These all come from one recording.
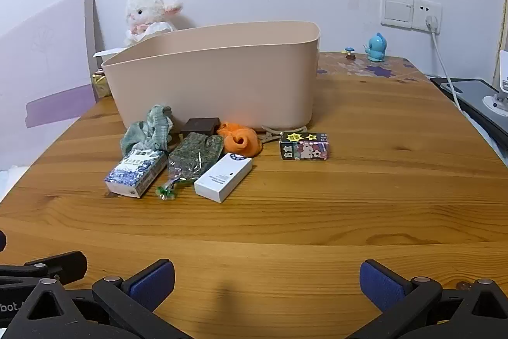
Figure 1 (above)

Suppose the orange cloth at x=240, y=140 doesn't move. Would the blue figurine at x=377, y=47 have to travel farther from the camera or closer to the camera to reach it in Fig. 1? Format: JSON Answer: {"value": "closer"}
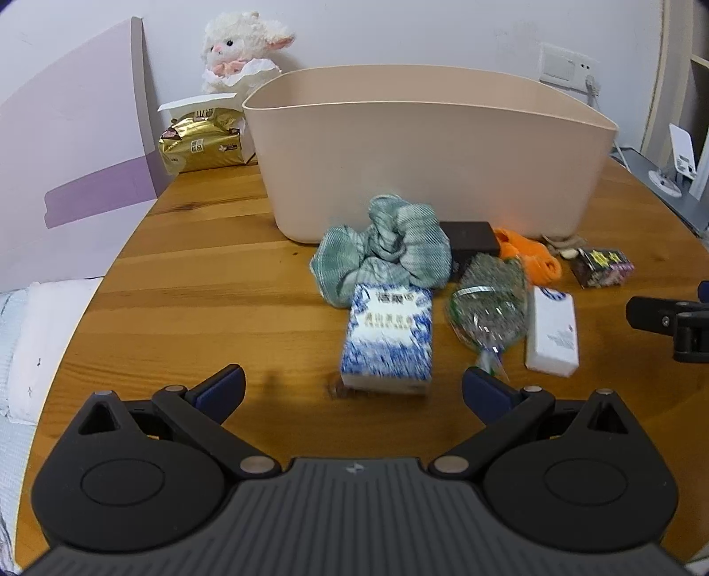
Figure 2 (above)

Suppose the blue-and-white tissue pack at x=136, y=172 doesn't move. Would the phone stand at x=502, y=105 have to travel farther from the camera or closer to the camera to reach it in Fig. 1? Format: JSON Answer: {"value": "closer"}
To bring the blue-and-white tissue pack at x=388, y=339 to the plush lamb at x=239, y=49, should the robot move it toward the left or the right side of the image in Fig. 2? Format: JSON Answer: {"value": "left"}
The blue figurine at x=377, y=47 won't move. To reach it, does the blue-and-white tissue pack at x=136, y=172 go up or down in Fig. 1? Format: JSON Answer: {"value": "up"}
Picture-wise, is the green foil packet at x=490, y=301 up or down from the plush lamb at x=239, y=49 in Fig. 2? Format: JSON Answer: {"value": "down"}
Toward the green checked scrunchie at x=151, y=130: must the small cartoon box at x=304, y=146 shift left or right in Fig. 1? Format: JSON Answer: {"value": "left"}
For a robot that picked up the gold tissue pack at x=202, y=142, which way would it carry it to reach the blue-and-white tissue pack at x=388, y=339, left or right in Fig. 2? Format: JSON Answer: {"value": "right"}
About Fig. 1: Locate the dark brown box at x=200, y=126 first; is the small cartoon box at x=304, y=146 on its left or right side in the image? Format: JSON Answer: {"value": "right"}
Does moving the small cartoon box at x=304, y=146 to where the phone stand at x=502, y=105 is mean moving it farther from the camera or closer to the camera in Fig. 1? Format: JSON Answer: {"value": "farther"}
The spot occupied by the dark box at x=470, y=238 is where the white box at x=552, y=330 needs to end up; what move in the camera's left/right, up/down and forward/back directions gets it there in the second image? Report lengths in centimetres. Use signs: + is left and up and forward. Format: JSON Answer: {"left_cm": 4.2, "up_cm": 6.1, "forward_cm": 4.1}
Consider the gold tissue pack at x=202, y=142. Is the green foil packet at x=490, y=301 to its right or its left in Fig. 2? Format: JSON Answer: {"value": "right"}
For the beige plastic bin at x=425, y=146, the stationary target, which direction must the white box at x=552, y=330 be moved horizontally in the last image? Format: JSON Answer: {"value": "left"}
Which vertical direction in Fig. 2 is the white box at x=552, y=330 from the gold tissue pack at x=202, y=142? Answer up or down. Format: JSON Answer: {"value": "down"}
